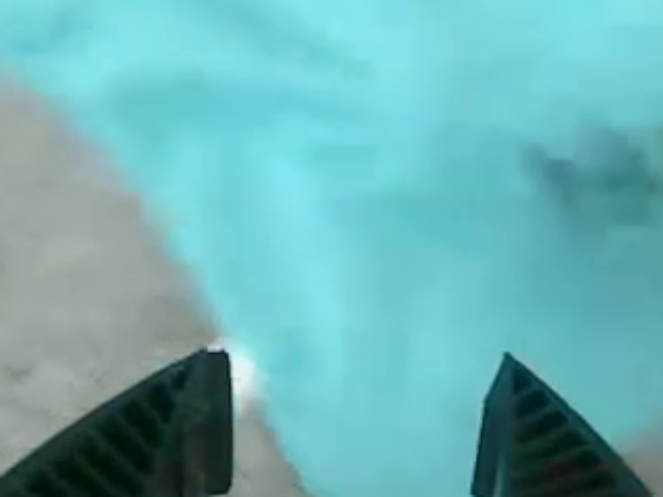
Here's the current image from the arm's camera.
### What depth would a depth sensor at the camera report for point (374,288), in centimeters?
22.2 cm

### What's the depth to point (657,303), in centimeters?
22.7 cm

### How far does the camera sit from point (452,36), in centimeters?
20.0 cm

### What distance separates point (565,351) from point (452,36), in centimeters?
8.2 cm

